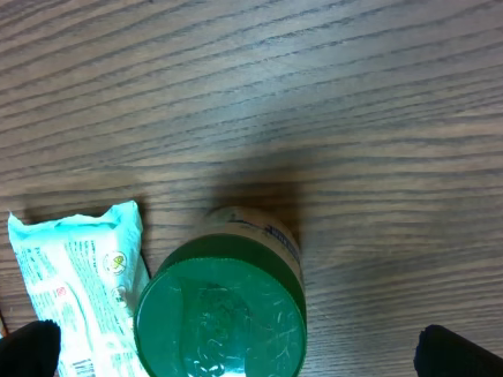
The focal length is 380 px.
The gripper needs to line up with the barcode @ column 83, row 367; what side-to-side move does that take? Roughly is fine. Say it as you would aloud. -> Ten centimetres to the left
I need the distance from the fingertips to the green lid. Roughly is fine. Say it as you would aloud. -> Four centimetres
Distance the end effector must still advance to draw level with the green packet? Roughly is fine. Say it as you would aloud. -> Ten centimetres
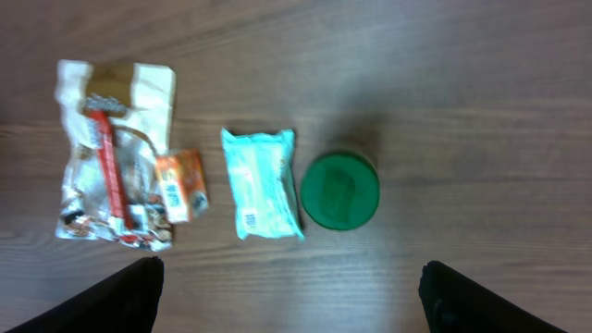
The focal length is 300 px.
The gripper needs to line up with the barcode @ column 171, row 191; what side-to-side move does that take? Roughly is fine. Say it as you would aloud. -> Thirteen centimetres to the left
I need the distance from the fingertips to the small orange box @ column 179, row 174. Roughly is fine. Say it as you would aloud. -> Twenty-five centimetres
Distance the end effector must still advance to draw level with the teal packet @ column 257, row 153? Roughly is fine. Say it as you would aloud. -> Twenty-two centimetres
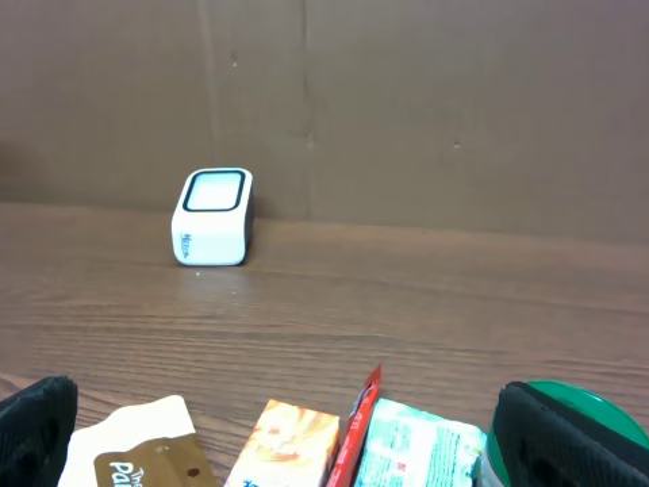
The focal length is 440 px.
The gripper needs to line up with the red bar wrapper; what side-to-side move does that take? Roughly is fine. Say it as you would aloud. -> Four centimetres to the right
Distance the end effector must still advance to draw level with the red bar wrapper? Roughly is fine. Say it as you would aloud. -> Eleven centimetres
